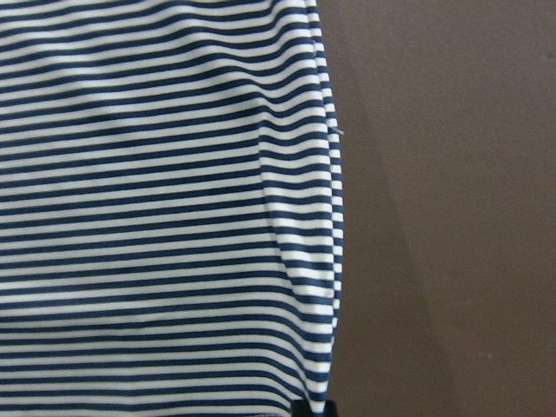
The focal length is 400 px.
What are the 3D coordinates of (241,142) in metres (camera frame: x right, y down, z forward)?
(-0.016, -0.028, 0.175)

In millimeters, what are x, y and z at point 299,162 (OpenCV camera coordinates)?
(8, -18, 167)

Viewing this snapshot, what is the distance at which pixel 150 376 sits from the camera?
17.3cm

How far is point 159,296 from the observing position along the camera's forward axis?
0.576ft

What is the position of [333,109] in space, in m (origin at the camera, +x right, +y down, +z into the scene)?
(0.023, -0.042, 0.172)

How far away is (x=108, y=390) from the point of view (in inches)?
6.87

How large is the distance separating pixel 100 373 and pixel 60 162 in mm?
96

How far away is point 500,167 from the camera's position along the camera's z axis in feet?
0.550

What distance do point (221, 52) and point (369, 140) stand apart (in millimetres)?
75

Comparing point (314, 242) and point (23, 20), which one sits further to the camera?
point (23, 20)

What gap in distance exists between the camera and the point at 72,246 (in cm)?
18.2

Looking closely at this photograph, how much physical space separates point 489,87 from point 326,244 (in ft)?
0.313

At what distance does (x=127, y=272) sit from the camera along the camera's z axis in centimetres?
17.8

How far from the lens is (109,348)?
177mm

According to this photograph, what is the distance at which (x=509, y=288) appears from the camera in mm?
168

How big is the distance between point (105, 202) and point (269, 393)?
10.9 cm

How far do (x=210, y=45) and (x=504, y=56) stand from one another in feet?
0.407

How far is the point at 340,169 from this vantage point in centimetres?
17.2
